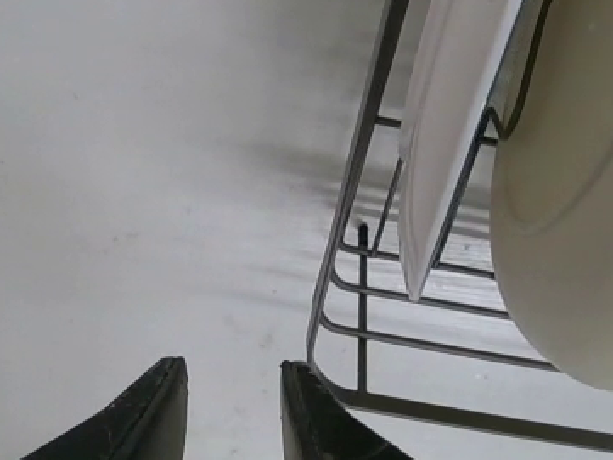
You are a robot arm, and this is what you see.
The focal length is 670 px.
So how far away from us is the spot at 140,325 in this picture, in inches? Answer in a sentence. Seen from the camera, the spot at 140,325 lies at a depth of 13.7 in.
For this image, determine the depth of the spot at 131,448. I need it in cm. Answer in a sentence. The distance from the camera to the spot at 131,448 is 8.8 cm.
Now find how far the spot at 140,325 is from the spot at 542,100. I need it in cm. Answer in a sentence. The direct distance between the spot at 542,100 and the spot at 140,325 works out to 22.9 cm.
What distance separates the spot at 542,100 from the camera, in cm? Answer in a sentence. Measured from the camera, the spot at 542,100 is 20.7 cm away.
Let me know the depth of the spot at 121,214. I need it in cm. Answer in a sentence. The spot at 121,214 has a depth from the camera of 32.2 cm.
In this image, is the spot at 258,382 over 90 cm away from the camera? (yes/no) no
